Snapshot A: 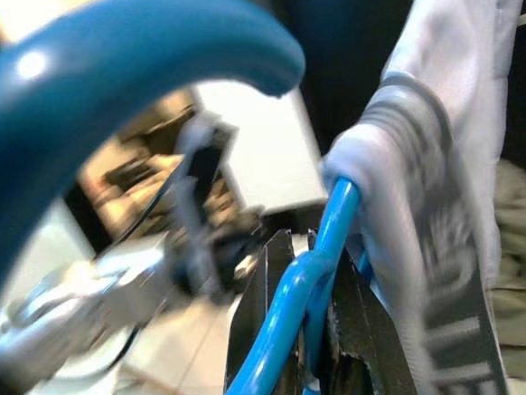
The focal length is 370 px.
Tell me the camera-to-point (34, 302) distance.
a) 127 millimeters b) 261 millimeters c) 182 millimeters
b
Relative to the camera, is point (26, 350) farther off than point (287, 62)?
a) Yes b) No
a
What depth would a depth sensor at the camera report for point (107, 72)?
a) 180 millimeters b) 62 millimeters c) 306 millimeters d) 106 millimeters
b
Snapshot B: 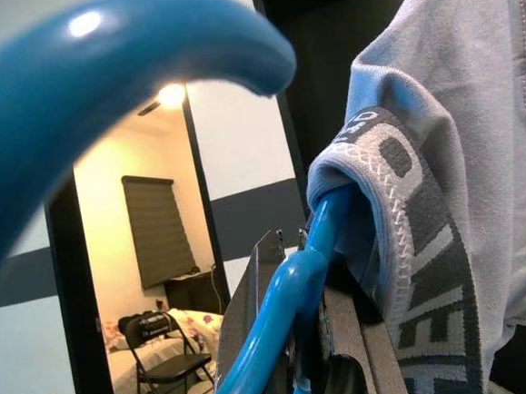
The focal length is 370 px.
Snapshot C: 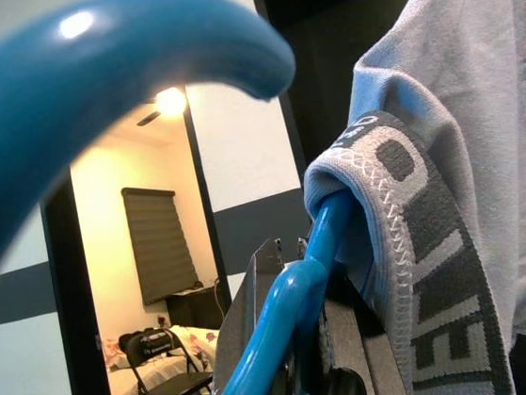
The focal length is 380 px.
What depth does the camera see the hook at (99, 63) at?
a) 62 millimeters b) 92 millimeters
a
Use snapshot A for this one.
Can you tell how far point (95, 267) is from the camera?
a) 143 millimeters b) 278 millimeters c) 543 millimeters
b
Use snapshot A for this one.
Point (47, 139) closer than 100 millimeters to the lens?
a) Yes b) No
a
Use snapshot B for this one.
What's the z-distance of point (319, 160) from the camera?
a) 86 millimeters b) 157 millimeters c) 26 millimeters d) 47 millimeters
a
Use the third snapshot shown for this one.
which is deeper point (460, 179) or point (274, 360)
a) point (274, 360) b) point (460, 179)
b
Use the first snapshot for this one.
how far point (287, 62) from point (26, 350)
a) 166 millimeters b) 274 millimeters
b
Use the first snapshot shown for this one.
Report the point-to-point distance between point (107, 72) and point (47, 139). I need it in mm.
15 millimeters
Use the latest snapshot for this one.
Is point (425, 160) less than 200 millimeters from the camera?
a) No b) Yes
b
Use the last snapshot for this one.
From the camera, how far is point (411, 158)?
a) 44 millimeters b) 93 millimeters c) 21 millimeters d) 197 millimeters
b
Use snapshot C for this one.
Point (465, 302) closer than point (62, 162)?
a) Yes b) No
b
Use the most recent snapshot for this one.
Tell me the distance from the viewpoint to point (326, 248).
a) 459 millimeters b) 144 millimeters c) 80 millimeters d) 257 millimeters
c
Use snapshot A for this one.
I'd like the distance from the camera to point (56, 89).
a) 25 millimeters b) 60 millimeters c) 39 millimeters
b
